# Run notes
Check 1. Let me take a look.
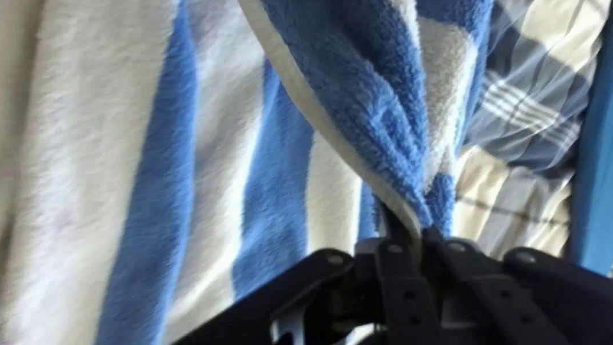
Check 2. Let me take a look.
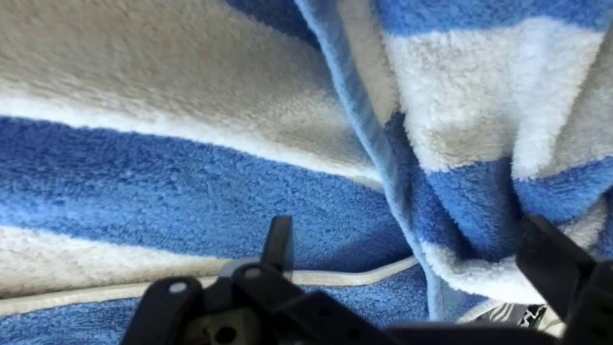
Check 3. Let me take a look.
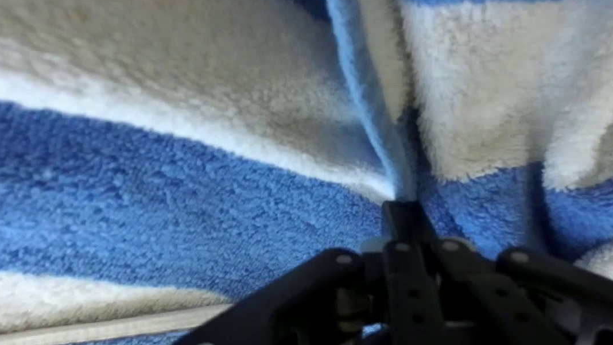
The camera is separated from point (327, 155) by 14.7 centimetres.
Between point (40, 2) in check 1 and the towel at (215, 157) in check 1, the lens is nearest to point (40, 2) in check 1.
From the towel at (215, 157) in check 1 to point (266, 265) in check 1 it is 11.5 centimetres.
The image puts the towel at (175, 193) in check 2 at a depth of 17.7 centimetres.
